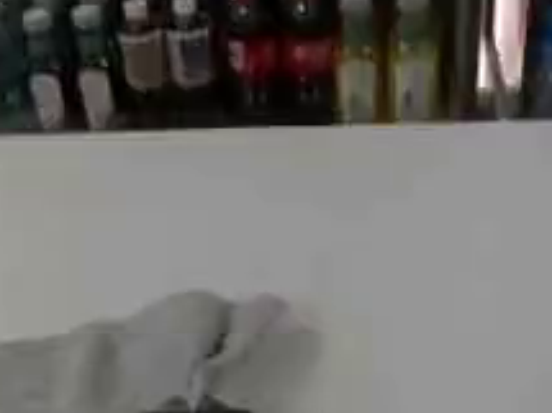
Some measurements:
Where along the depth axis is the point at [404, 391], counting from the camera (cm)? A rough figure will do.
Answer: 23
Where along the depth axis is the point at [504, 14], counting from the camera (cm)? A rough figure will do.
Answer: 96
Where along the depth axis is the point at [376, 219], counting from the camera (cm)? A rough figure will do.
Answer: 30
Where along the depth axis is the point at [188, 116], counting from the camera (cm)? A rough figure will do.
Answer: 119
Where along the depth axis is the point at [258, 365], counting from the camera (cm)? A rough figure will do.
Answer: 24
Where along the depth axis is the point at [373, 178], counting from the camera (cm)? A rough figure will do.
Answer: 32
